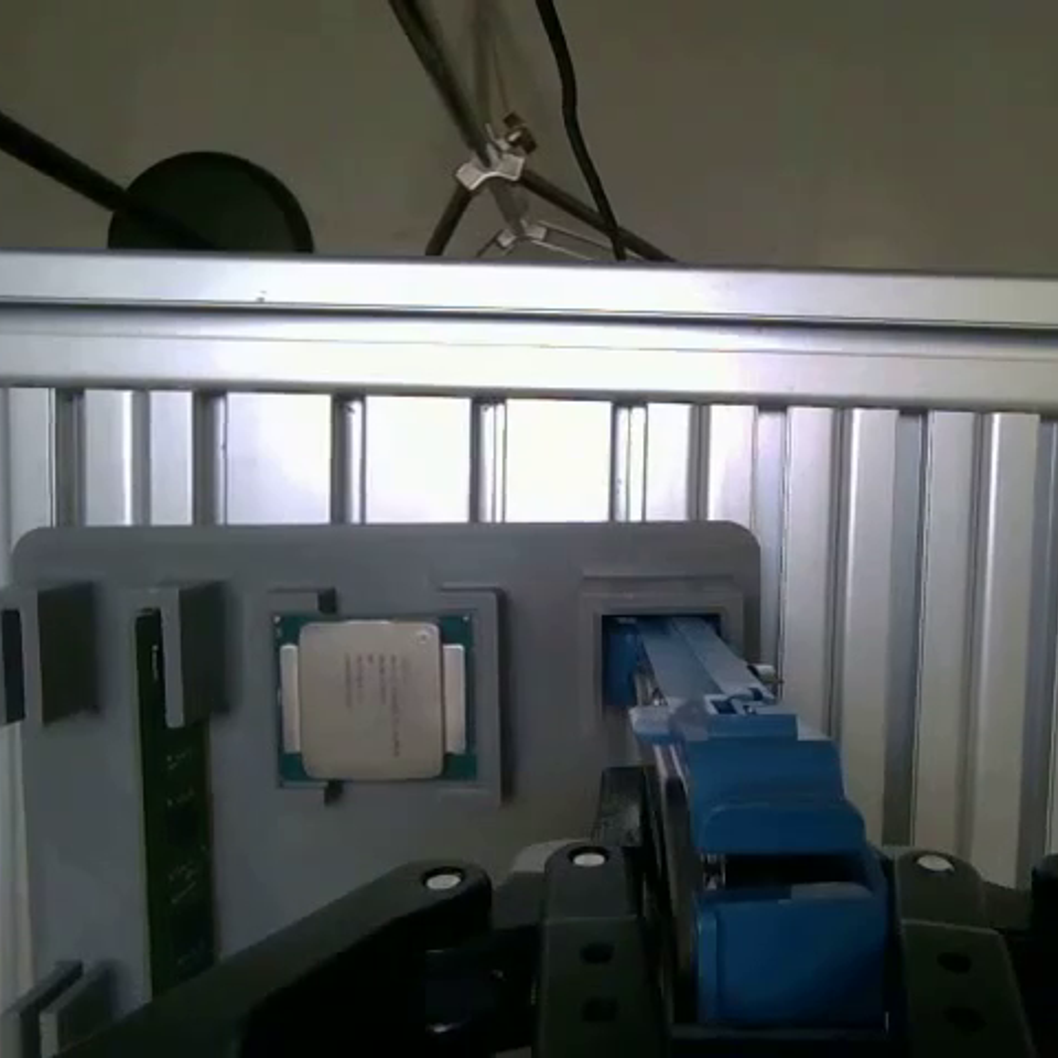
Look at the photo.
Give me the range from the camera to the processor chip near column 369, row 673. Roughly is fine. Estimated at 9 inches.
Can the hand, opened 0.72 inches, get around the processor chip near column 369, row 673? no
